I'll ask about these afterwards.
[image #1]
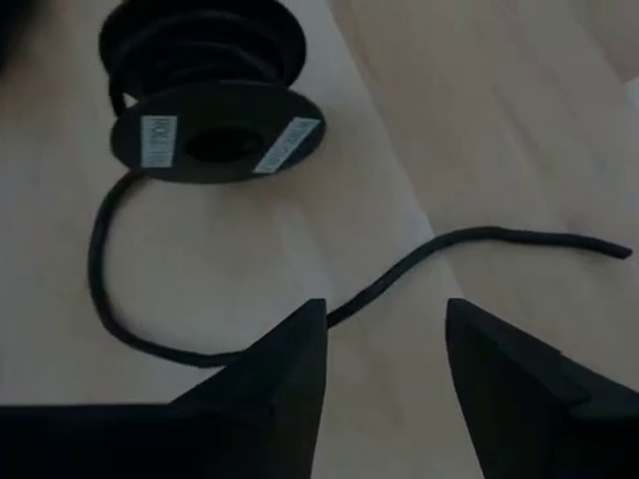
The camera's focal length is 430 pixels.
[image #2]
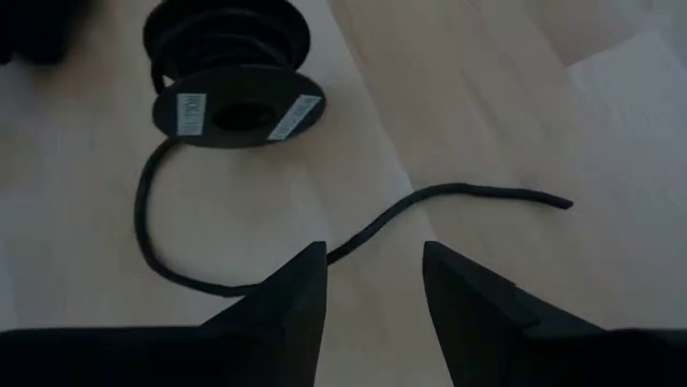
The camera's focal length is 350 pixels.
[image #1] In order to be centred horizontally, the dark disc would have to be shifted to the right.
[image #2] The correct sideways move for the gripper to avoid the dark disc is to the right.
